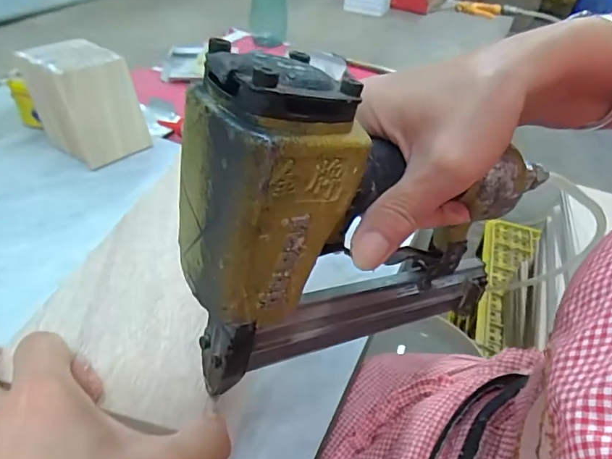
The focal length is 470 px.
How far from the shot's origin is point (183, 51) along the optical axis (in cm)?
91.0

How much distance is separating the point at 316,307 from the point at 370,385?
0.239 m

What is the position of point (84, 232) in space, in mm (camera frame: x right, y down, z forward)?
(-223, 3, 479)

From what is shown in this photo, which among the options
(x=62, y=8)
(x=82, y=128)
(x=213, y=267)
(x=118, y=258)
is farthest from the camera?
(x=62, y=8)

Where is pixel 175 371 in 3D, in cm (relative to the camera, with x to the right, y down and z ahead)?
(-7.3, 7.9, 26.4)

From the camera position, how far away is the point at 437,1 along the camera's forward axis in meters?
1.365

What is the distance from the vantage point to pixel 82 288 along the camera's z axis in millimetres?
305

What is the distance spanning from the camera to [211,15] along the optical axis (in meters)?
1.209

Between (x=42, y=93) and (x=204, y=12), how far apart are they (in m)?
0.765

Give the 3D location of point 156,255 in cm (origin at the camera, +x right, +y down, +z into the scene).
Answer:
(-10.6, 1.8, 33.6)

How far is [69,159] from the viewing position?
0.572 metres

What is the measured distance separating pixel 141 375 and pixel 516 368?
29.1 centimetres

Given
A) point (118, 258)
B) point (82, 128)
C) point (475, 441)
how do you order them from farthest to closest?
1. point (82, 128)
2. point (118, 258)
3. point (475, 441)

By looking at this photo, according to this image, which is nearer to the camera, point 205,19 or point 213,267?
point 213,267

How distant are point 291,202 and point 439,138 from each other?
0.078 metres

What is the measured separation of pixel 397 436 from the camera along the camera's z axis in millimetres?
382

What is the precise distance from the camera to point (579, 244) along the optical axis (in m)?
0.756

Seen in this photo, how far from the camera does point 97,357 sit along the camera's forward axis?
0.867 ft

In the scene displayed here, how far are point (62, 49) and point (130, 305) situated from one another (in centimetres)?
40.9

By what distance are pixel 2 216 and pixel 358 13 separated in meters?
1.102

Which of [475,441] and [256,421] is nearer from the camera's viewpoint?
[475,441]

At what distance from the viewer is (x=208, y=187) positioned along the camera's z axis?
172mm

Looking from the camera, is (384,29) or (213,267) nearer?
(213,267)
